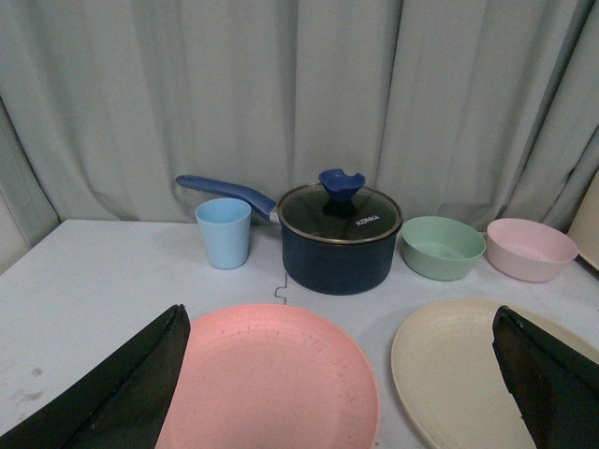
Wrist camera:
What distance is the spot at [64, 49] from the camera at? (Unit: centimeters) Leave out the unit.
Answer:
48.4
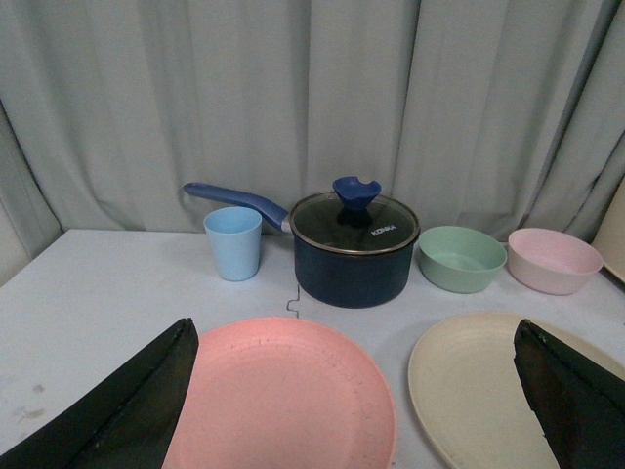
What distance is the spot at [422, 309] from the camera at? (Unit: centimeters) Leave out the unit.
Answer:
50.8
